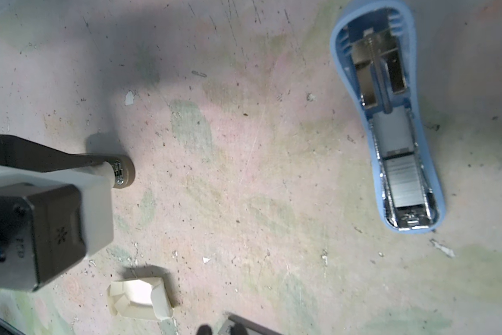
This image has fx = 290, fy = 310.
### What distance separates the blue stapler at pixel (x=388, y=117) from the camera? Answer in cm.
It's roughly 13.6 centimeters from the lens.

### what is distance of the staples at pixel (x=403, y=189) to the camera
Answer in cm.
Estimated at 14.1 centimeters.

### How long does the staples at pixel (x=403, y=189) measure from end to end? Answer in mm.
Best guess, 22 millimeters.

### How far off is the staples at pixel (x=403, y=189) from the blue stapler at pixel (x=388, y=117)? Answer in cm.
My estimate is 3.4 centimeters.

